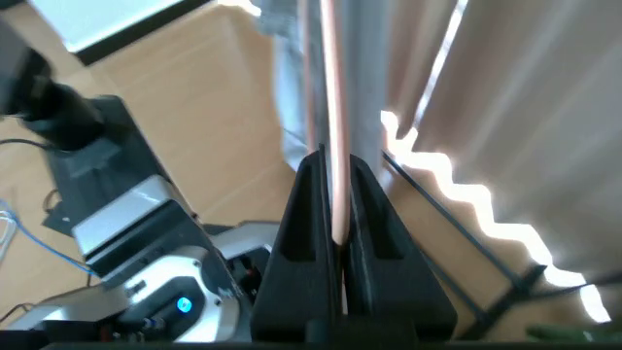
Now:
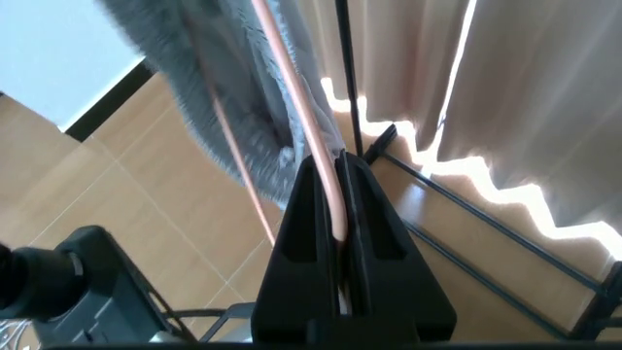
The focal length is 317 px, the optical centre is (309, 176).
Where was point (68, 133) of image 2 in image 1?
[76, 55]
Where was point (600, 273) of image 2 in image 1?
[518, 267]
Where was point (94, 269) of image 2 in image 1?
[111, 123]
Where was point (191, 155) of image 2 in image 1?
[191, 101]
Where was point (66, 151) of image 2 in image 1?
[68, 71]
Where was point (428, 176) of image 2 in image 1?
[399, 164]
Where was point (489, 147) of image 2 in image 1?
[454, 145]
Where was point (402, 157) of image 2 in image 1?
[381, 142]
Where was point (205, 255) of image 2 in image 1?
[183, 190]
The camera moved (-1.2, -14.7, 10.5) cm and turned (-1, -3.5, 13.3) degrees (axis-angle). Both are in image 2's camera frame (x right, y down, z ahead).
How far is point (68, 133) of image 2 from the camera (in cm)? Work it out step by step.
Match in image 1: (76, 55)
Lens distortion: small
Without the rotation = (76, 55) rotated by (1, 3.5, -13.3) degrees = (82, 107)
Parallax in y = 107 - 133 = -26 px
Pixels from centre = 107 - 176 = -69 px
Depth = (focal length · move down - pixels from centre · move ahead) / parallax = (317 · (-14.7) - (-69) · 10.5) / (-26) = (-4659.9 - (-724.5)) / (-26) = -3935.4 / (-26) = 151.4 cm
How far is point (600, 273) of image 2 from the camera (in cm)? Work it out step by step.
Match in image 1: (518, 267)
Lens distortion: small
Without the rotation = (518, 267) rotated by (1, 3.5, -13.3) degrees = (562, 210)
Parallax in y = 210 - 273 = -63 px
Pixels from centre = 210 - 176 = 34 px
Depth = (focal length · move down - pixels from centre · move ahead) / parallax = (317 · (-14.7) - 34 · 10.5) / (-63) = (-4659.9 - 357) / (-63) = -5016.9 / (-63) = 79.6 cm
